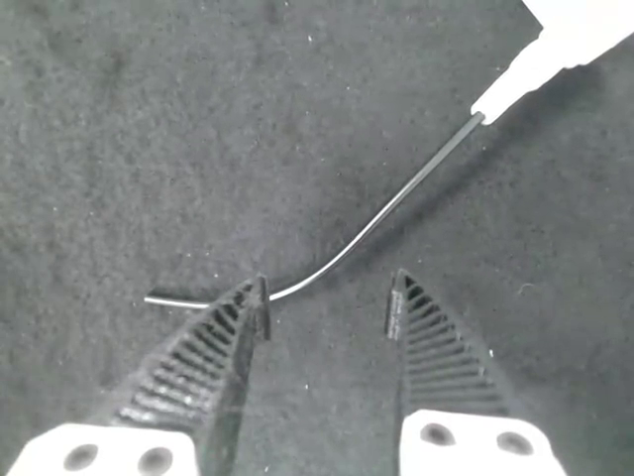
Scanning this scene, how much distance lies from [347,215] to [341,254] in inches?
0.51

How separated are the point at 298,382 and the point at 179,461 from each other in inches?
3.38

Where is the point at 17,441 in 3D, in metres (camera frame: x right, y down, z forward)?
(-0.109, 0.078, 0.166)

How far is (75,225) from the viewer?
0.161m

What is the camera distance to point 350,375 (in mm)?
151

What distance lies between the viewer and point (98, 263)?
160 mm

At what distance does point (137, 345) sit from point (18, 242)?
5.8 cm

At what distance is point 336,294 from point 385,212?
0.032m

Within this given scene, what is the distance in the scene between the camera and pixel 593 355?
0.142 metres

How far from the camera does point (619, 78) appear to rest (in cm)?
13.9

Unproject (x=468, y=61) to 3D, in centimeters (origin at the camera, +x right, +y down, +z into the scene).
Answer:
(5.0, -5.4, 14.5)

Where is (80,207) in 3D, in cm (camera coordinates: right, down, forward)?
(-8.2, -0.9, 16.1)

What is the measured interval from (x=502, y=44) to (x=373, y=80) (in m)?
0.042

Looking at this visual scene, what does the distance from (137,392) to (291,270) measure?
7.4cm

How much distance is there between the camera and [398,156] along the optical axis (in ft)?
0.485

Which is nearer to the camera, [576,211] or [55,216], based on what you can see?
[576,211]

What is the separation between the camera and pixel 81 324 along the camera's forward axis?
0.530 feet

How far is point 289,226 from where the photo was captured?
0.153 m

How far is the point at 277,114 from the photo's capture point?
0.152m
